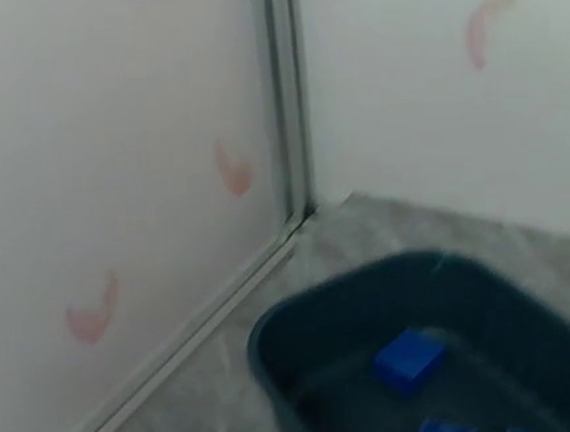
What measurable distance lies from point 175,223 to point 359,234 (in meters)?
0.166

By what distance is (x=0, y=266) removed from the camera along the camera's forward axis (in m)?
0.317

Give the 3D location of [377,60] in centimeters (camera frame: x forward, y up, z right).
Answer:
(49.9, 14.5, 8.6)

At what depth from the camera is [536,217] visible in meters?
0.483

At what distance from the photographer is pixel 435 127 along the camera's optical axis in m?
0.500

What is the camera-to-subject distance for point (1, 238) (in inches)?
12.45

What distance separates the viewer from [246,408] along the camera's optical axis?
33.5 centimetres

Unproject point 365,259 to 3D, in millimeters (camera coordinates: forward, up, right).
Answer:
(469, -37, 68)

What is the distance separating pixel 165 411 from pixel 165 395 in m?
0.015

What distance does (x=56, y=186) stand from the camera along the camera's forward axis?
1.147 ft

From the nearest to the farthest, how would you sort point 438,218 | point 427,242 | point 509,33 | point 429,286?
1. point 429,286
2. point 509,33
3. point 427,242
4. point 438,218

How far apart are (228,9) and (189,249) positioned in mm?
214

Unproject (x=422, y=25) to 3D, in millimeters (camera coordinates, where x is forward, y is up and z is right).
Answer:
(460, 169, 121)

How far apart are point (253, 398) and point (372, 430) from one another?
0.266 ft

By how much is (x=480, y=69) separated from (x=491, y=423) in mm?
298

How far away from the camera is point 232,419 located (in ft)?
1.077

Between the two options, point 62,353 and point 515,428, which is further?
point 62,353

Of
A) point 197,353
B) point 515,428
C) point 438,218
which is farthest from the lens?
point 438,218

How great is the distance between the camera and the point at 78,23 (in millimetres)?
339

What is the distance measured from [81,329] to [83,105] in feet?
0.530

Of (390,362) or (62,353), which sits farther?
(62,353)

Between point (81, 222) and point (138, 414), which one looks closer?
point (138, 414)

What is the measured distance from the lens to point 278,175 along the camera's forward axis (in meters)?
0.575
